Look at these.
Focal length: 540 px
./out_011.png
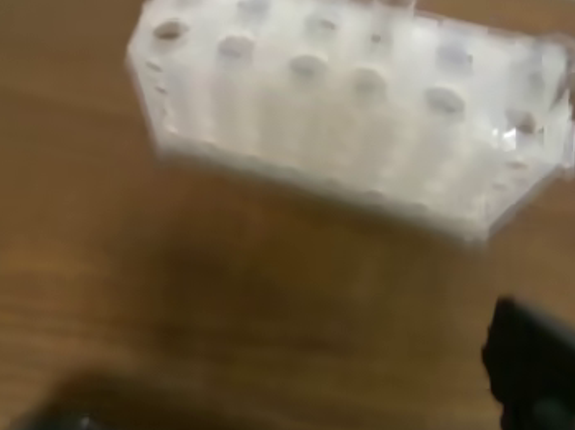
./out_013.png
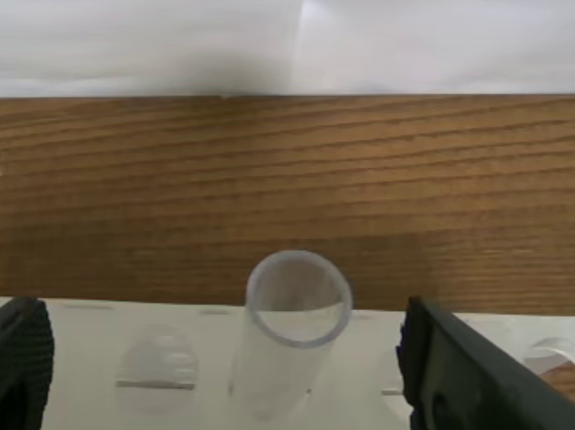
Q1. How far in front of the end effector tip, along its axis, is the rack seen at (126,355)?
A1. Roughly 0.009 m.

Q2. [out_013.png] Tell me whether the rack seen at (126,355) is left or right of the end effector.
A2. Left.

